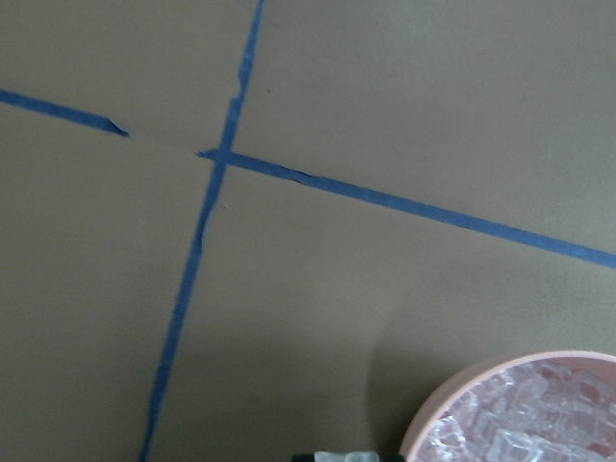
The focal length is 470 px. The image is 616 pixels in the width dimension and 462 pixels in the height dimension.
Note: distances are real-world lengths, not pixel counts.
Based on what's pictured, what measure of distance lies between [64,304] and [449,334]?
0.964 ft

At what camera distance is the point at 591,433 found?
0.31 metres

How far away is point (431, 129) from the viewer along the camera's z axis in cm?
36.3

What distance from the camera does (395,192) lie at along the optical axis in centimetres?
36.2

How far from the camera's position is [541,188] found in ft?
1.19

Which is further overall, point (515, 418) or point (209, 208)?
point (209, 208)

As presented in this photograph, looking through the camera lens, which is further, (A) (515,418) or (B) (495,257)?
(B) (495,257)

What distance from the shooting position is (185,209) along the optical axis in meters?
0.36

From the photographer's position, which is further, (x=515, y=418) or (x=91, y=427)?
(x=91, y=427)

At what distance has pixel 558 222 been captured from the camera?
1.183 ft

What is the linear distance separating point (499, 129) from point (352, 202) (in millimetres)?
127

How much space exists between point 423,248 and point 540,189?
3.95 inches

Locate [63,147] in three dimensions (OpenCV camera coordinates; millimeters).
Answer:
(-188, -65, 363)

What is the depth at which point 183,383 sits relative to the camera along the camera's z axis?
0.36 m

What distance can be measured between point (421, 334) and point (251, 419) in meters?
0.14

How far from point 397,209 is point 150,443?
25.8 cm

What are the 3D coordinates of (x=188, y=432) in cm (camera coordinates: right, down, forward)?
(-9.1, 15.3, 35.7)

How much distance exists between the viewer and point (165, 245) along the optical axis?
1.184 ft

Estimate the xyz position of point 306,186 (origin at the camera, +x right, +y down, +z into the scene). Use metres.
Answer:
(-0.001, -0.035, 0.362)

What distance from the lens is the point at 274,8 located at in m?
0.36

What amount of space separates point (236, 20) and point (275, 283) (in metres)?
0.20
